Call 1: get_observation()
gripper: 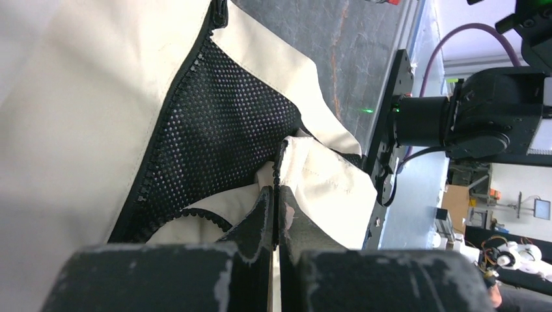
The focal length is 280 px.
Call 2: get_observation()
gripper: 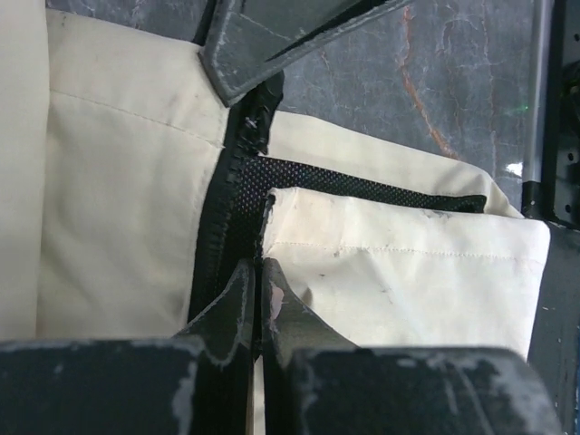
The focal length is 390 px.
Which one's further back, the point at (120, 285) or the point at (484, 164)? point at (484, 164)
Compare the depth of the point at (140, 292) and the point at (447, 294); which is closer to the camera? point at (140, 292)
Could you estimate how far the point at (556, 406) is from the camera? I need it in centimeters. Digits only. 28.4
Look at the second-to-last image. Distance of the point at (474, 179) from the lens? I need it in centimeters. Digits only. 546.6
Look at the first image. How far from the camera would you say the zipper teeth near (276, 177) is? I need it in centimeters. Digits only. 14.1
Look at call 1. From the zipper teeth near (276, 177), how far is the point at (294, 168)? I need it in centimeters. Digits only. 1.6
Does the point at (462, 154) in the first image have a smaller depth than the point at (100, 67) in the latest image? No
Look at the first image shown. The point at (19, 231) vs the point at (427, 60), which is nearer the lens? point at (19, 231)
